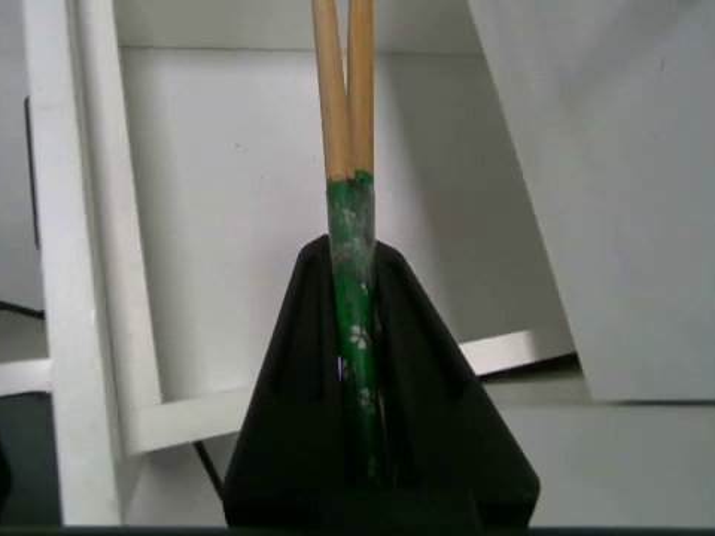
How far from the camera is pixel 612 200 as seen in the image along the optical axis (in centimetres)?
21.8

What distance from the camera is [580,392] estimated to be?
25.2 centimetres

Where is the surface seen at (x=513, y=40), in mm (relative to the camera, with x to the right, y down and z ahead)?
(80, -119, 258)

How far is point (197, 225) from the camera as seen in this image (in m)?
0.369

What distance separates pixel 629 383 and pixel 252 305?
0.250 m

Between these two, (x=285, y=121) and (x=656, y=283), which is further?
(x=285, y=121)

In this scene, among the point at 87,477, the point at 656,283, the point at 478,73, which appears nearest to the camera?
the point at 87,477

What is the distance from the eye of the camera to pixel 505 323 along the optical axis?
1.440 ft

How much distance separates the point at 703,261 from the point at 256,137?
322 millimetres

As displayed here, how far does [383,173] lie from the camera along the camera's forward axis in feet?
1.433

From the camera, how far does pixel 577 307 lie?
240 mm

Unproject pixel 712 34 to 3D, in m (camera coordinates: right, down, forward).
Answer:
(0.124, -0.082, 0.178)

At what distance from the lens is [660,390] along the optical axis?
0.207m

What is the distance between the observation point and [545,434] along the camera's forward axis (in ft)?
0.875

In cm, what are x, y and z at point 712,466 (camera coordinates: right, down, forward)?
(13.3, 7.5, 19.2)

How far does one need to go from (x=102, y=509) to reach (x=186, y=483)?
11.68 inches

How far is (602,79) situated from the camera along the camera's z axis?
0.216m

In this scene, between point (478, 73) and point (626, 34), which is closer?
point (626, 34)

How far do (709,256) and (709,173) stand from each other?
30mm

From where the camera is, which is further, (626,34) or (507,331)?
(507,331)

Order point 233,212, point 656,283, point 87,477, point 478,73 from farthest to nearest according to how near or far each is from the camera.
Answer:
point 478,73, point 233,212, point 656,283, point 87,477

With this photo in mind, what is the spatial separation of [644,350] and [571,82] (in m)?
0.123

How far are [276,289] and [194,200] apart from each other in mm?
96
